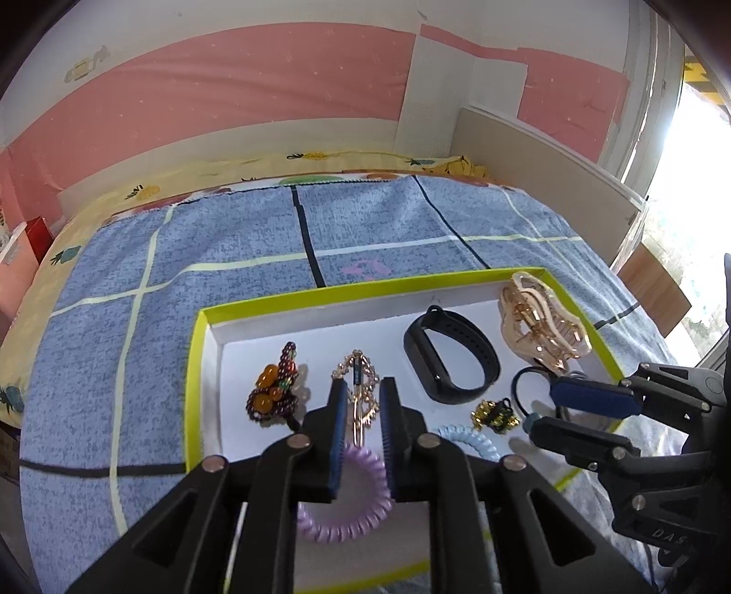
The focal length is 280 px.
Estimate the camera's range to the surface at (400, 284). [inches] 7 inches
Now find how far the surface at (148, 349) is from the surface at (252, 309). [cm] 9 centimeters
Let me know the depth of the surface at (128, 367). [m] 0.14 meters
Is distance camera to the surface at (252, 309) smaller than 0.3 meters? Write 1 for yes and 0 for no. 1
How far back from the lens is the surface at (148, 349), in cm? 15 centimeters
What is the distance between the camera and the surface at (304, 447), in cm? 7 centimeters
